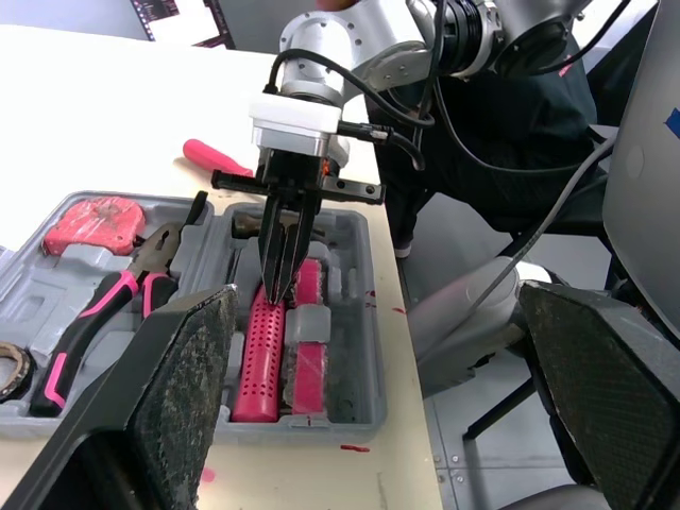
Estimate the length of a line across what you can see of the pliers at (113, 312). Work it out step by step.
Real size ≈ 12.9 cm
Endpoints: (31, 397), (179, 244)
Size in pixels = √((179 − 31)² + (397 − 244)²) = 213 px
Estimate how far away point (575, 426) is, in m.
0.081
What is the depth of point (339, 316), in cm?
28.2
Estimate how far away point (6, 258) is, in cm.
28.0
